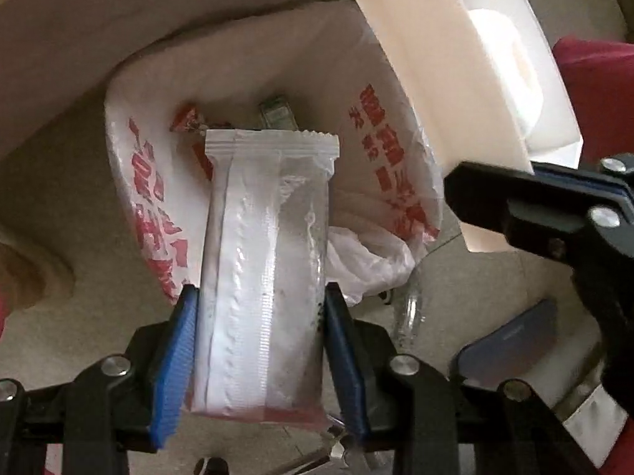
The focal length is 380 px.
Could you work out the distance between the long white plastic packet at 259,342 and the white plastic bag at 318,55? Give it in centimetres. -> 28.9
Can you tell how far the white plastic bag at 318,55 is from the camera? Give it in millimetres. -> 331
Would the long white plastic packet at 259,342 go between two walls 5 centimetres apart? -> yep
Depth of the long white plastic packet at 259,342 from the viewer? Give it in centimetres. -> 10.6
